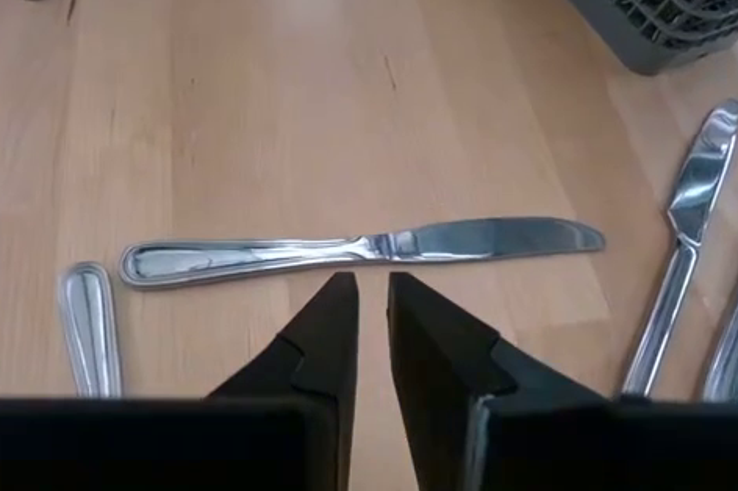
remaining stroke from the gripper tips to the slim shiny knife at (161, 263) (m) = 0.092
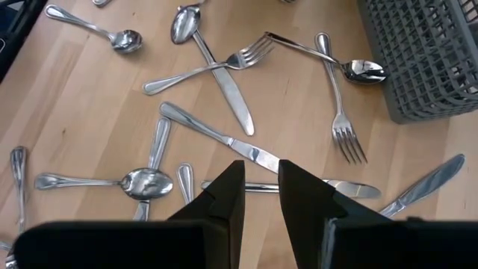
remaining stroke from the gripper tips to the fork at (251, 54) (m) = 0.267
